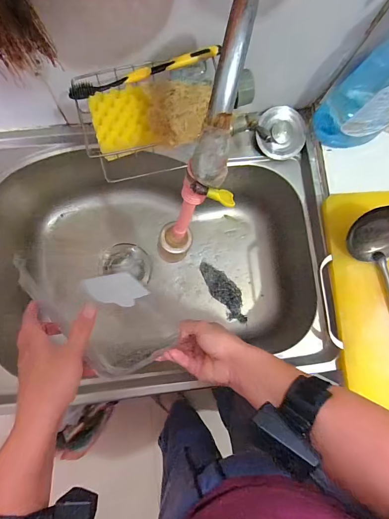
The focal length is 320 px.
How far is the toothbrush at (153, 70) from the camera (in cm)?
36.6
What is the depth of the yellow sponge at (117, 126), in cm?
36.8
